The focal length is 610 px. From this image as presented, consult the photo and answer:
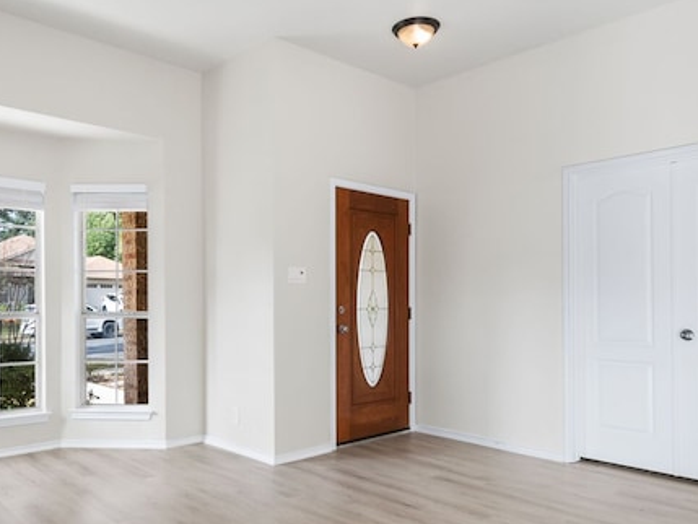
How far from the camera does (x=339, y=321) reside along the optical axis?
5.14 m

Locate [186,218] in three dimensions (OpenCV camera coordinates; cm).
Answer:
(-142, -37, 523)

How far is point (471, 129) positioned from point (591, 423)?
263cm

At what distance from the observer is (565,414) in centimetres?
479

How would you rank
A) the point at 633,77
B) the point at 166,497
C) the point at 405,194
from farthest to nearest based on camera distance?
the point at 405,194 > the point at 633,77 > the point at 166,497

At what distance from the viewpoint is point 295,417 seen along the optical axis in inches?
186

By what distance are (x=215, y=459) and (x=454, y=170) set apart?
3.24 m

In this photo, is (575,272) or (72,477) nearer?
(72,477)

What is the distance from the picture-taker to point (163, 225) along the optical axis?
511cm

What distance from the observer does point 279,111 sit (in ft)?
15.6

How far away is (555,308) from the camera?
4903 millimetres

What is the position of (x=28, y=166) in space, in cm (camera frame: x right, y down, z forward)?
(-264, -78, 489)

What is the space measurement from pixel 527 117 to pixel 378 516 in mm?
3358

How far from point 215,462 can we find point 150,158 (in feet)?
8.52

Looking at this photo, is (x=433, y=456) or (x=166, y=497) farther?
(x=433, y=456)

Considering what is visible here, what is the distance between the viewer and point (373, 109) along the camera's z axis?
553 cm

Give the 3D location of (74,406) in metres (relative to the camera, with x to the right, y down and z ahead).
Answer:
(-2.34, 1.23, 4.96)

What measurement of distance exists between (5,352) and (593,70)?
5098mm

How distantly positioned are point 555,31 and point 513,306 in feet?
6.95

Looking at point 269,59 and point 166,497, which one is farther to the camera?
point 269,59

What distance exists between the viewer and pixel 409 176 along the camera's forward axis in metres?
5.86

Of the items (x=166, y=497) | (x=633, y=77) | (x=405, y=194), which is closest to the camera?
(x=166, y=497)

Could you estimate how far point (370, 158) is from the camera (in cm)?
548
